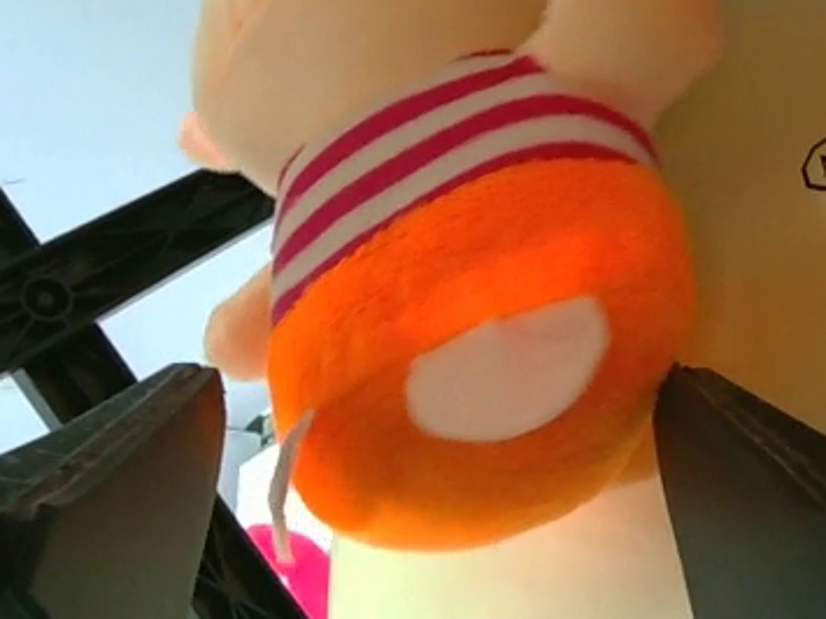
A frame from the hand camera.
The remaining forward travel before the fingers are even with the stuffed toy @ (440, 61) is 48 mm.
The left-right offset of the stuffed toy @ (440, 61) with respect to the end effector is 3 mm to the right.
